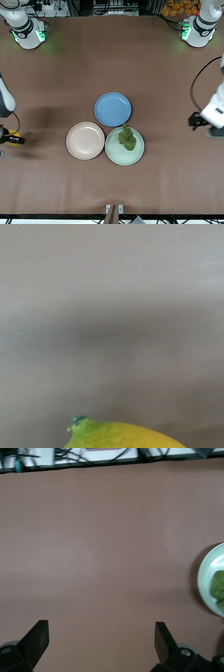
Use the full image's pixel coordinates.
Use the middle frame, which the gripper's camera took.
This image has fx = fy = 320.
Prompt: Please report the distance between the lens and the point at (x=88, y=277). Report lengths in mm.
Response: ~196 mm

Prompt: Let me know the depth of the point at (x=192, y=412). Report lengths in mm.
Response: ~190 mm

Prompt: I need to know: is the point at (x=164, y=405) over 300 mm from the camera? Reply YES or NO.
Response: NO

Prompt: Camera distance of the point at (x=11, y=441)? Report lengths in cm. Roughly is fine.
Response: ~22 cm

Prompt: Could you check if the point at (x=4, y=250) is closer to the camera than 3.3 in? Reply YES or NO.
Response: NO

